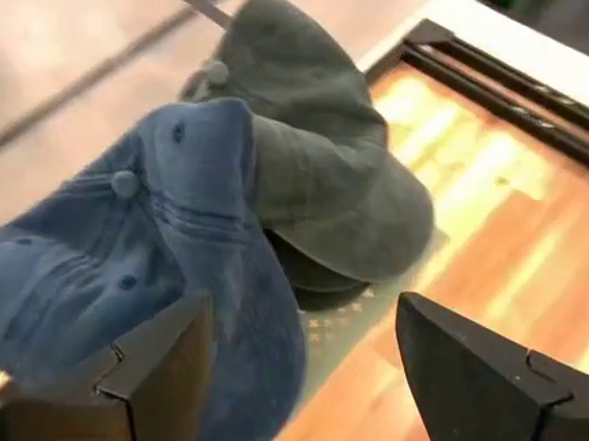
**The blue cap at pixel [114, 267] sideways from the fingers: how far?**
3.7 inches left

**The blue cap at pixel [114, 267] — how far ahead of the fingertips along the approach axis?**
roughly 5.1 inches

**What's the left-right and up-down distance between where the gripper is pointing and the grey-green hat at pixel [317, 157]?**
0.8 inches right, 0.5 inches up

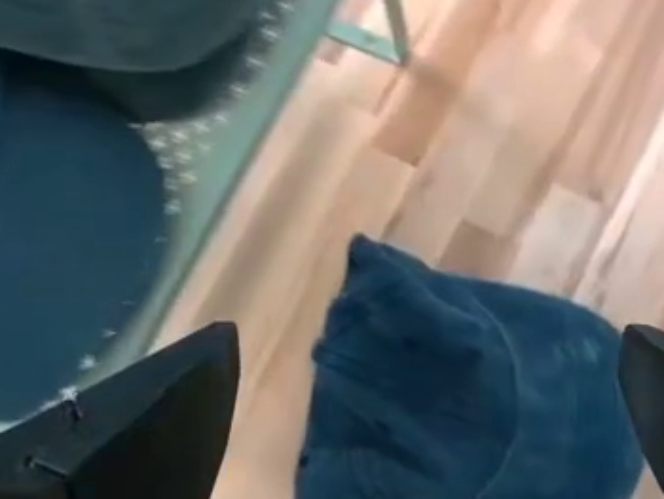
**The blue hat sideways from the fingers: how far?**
1.9 inches right

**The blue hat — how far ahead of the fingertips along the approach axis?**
roughly 8.2 inches

